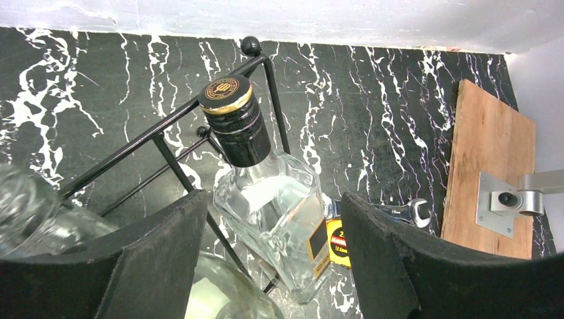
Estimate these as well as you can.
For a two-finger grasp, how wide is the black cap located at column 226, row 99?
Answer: about 1.0 in
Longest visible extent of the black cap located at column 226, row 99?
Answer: about 2.0 in
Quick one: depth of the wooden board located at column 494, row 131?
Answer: about 21.9 in
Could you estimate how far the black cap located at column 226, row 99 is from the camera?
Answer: about 5.5 in
